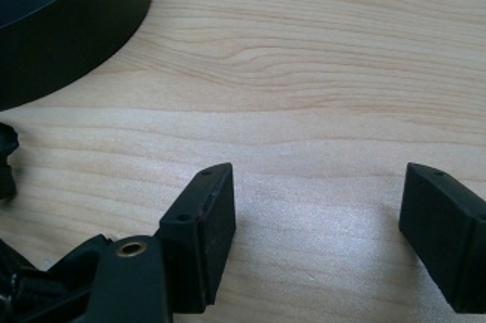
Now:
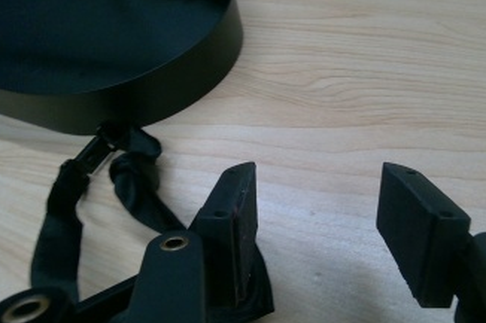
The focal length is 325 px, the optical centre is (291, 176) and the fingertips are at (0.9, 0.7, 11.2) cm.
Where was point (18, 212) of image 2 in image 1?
out of view
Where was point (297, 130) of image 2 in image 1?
[210, 115]
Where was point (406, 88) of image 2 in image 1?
[348, 63]
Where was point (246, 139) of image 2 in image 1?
[143, 127]
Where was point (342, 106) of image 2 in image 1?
[269, 84]
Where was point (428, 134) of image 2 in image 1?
[372, 121]
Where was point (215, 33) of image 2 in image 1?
out of view
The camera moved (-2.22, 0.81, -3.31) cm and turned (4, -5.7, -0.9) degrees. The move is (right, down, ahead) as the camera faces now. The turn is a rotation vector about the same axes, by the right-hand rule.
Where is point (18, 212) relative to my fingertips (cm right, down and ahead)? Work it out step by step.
Match in image 1: out of view, so can't triangulate
Estimated depth ≈ 15.4 cm
Right of the camera ≈ -13.1 cm
Down from the camera ≈ 1.7 cm
From the fingertips = (right, down, depth) − fingertips = (-13.1, 1.7, 15.4) − (0.9, 0.7, 11.2) = (-14.0, 1.0, 4.2) cm
Between the fingers? no
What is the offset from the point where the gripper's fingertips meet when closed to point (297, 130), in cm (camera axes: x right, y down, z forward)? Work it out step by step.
Match in image 1: (210, 115)
Lens distortion: small
Without the rotation = (210, 115) rotated by (-4, 5.7, 0.9) degrees = (245, 138)
Parallax in x = 245 − 297 = -52 px
Pixels from centre = 245 − 291 = -46 px
Depth = (focal length × move right − pixels from centre × move ahead) / parallax = (325 × (-2.22) − (-46) × (-3.31)) / (-52) = (-721.5 − 152.26) / (-52) = -873.76 / (-52) = 16.8 cm
Right of the camera = (x − centre x) × depth / focal length = (297 − 291) × 16.8 / 325 = 0.3 cm
Down from the camera = (y − centre y) × depth / focal length = (130 − 176) × 16.8 / 325 = -2.4 cm
From the fingertips = (right, down, depth) − fingertips = (0.3, -2.4, 16.8) − (0.9, 0.7, 11.2) = (-0.6, -3.1, 5.6) cm
Between the fingers? no
